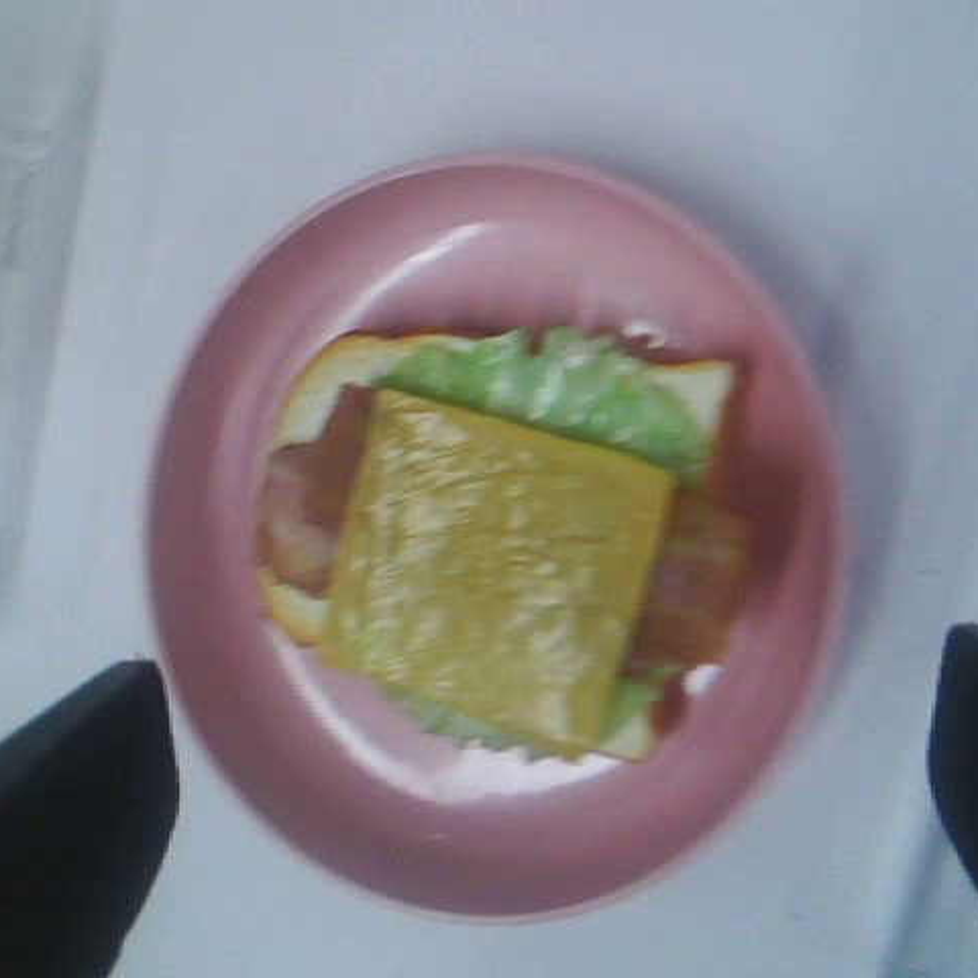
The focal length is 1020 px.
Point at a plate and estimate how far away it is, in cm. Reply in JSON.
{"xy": [459, 243], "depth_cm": 28.9}
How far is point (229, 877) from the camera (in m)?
0.338
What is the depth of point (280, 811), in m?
0.300
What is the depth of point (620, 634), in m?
0.258
